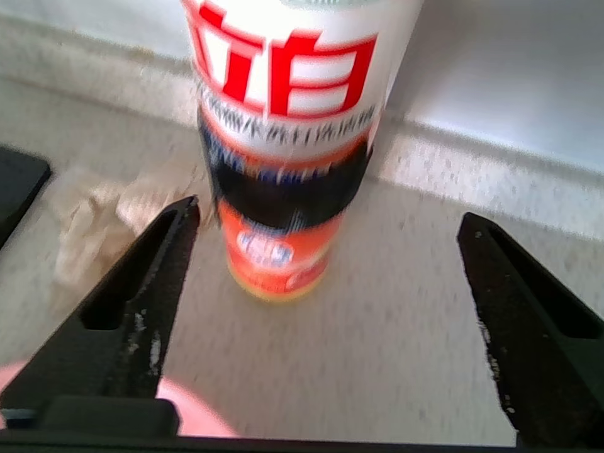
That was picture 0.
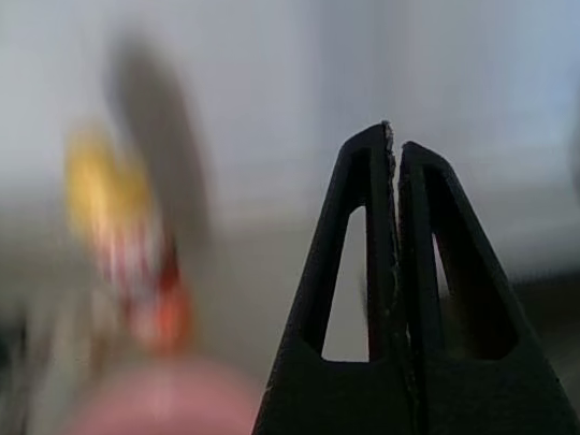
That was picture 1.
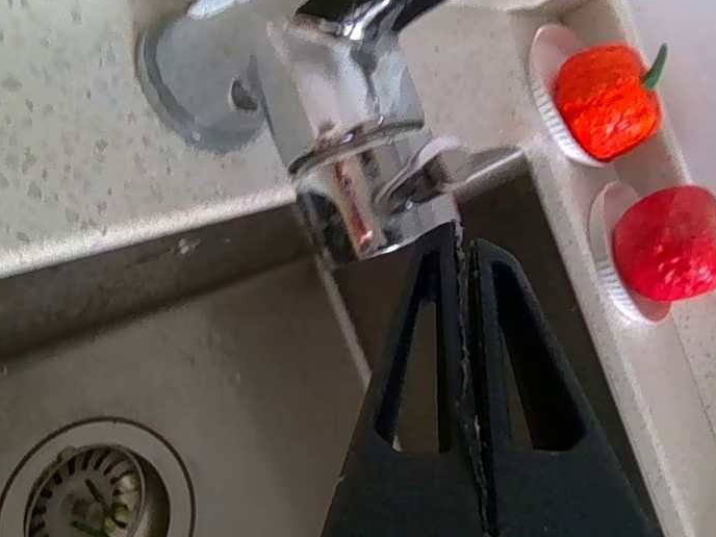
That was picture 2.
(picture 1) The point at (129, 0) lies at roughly 47.0 cm from the camera.
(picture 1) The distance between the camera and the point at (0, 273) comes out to 64.7 cm.
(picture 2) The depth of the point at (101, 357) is 42.9 cm.
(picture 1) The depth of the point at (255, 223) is 67.2 cm.
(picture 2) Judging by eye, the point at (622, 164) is 50.1 cm from the camera.
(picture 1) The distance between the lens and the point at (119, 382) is 57.0 cm.
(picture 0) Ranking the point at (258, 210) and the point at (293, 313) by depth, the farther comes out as the point at (293, 313).
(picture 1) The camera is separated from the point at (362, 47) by 54.0 cm.
